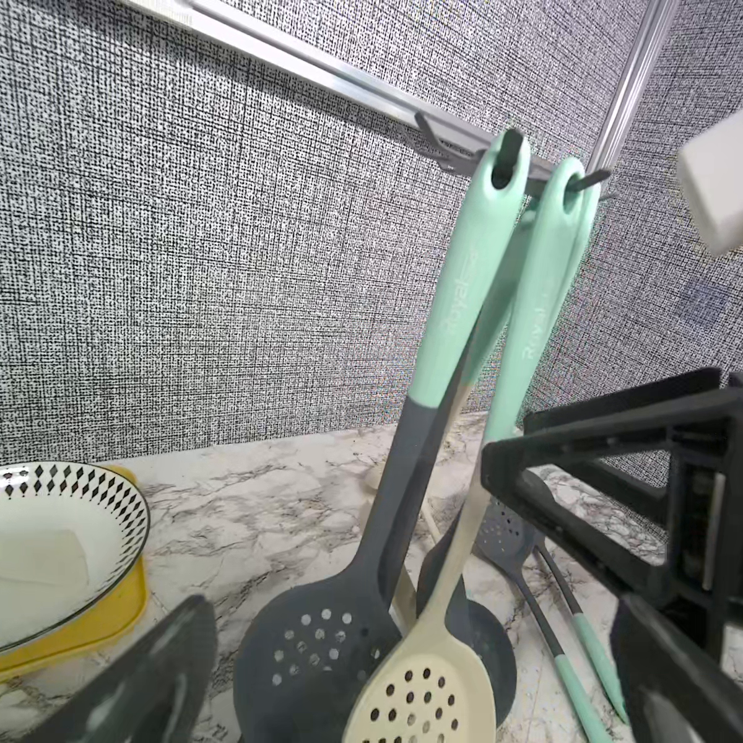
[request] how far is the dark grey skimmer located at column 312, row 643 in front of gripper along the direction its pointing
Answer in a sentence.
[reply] Moving straight along its axis, the tool tip reaches the level of the dark grey skimmer located at column 312, row 643 after 86 millimeters.
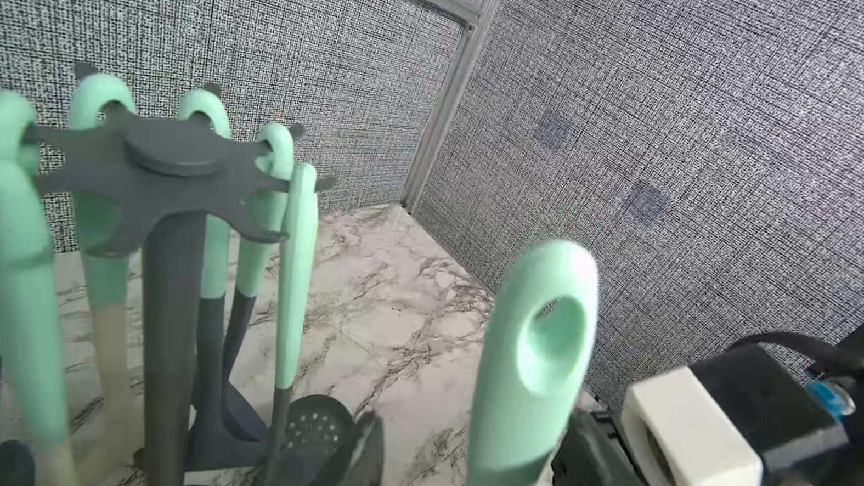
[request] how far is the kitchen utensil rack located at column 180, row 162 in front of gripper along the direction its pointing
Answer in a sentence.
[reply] Moving straight along its axis, the tool tip reaches the level of the kitchen utensil rack located at column 180, row 162 after 49 millimeters.
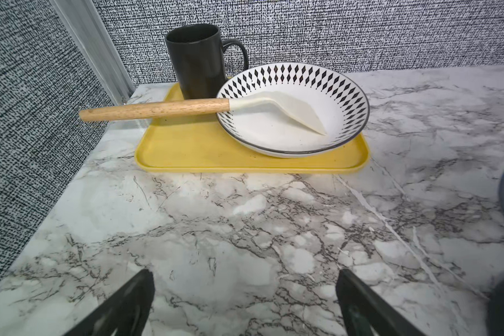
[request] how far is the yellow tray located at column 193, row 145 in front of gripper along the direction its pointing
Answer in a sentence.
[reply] Moving straight along its axis, the tool tip reaches the level of the yellow tray located at column 193, row 145 after 184 millimeters.
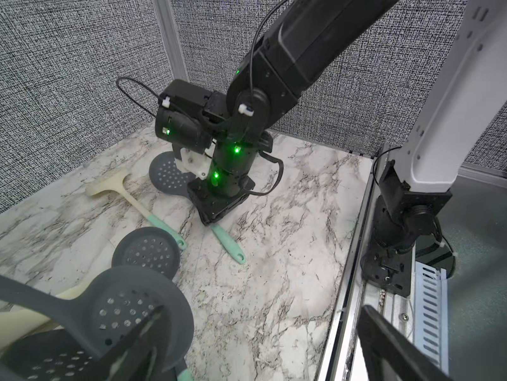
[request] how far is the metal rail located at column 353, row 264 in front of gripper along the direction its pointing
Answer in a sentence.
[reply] Moving straight along its axis, the tool tip reaches the level of the metal rail located at column 353, row 264 after 218 millimeters.
